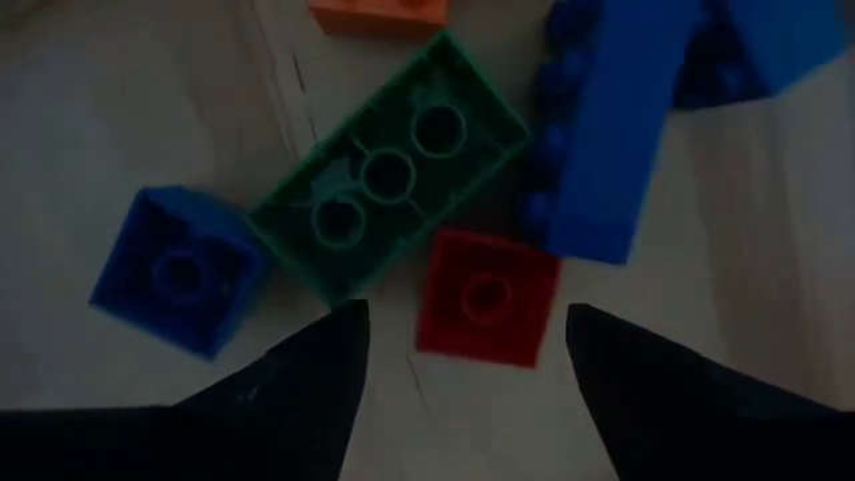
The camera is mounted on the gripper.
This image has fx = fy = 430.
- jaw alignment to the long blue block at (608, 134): right 2.7 centimetres / up 4.5 centimetres
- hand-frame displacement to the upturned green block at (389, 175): left 2.1 centimetres / up 3.4 centimetres / forward 0.8 centimetres
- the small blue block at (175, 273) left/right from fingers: left 7.3 centimetres
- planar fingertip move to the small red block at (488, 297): right 0.4 centimetres / up 0.4 centimetres
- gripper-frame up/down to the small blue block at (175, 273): up 1.1 centimetres
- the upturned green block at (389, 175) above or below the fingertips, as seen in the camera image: above
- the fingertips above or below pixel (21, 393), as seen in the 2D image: above
